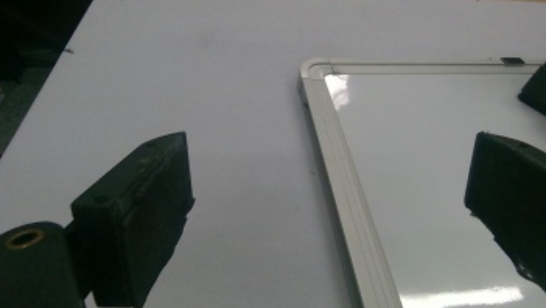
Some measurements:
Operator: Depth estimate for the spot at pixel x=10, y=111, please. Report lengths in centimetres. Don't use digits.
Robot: One hundred nine centimetres.
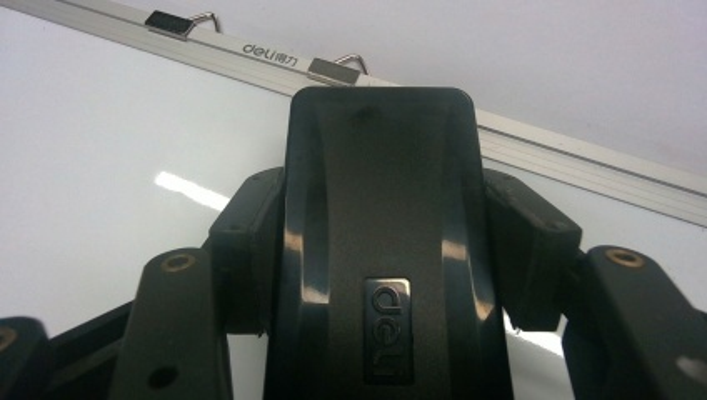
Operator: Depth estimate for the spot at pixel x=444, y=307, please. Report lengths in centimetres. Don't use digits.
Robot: Seven centimetres.
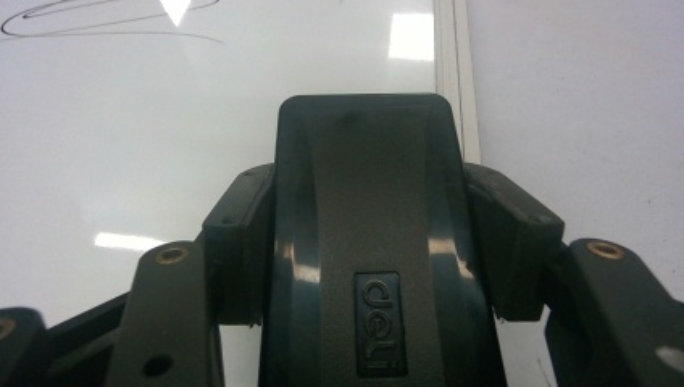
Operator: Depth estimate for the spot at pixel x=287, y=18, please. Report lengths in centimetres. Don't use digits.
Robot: Nineteen centimetres.
